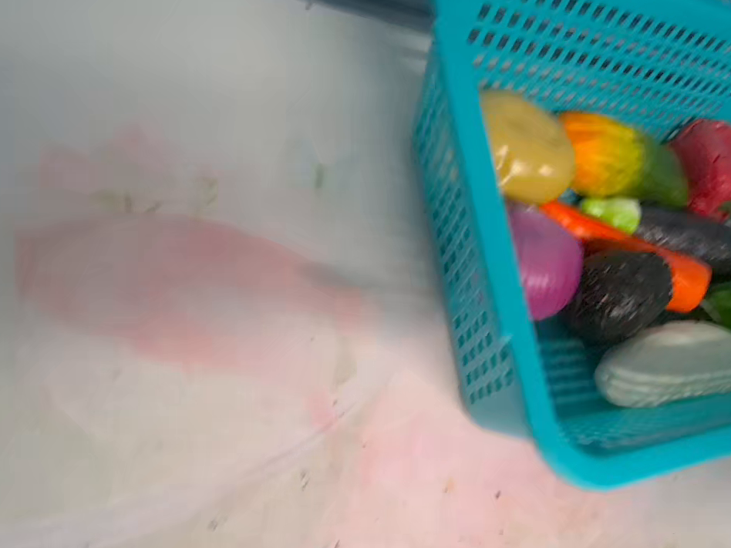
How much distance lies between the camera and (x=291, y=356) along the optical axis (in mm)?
280

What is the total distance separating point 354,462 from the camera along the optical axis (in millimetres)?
269

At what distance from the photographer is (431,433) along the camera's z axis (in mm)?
290

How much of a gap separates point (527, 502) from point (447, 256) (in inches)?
5.86

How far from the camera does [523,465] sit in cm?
30.2

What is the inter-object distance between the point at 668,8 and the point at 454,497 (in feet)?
1.026

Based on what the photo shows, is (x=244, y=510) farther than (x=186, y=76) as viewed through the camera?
No

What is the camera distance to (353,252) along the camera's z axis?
1.037ft

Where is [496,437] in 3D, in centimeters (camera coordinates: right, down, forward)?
(8.1, 9.5, 30.2)

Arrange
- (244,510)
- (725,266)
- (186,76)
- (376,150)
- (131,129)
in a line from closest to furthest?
(244,510) → (131,129) → (186,76) → (376,150) → (725,266)

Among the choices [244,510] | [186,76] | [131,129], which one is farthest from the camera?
[186,76]

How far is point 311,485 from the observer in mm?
258

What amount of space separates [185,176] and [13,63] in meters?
0.089

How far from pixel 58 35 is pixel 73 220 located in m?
0.097

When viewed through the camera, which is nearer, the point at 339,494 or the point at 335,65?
the point at 339,494

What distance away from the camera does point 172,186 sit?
295mm

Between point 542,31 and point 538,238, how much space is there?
130 mm

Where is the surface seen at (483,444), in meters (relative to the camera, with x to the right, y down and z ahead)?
(0.072, 0.098, 0.298)

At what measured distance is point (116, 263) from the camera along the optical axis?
27.0 centimetres

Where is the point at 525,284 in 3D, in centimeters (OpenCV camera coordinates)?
(8.7, 0.7, 27.7)

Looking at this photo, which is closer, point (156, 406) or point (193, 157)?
point (156, 406)

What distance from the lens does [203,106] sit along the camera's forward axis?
1.050 feet

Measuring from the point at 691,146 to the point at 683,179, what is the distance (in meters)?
0.028
